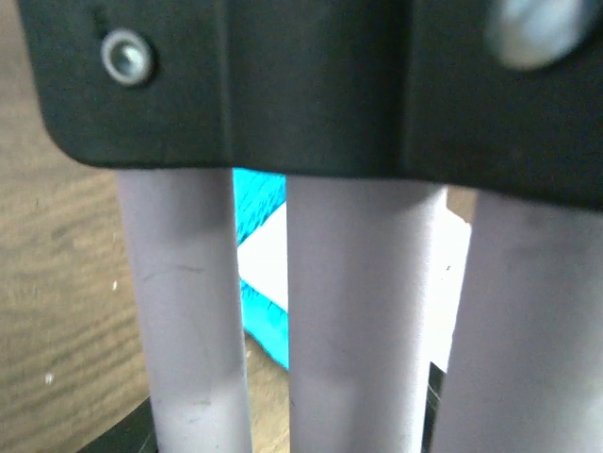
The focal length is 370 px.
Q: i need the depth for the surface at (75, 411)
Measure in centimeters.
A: About 19.4cm
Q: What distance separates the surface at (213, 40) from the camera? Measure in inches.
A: About 1.8in
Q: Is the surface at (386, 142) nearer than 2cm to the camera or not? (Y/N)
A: N
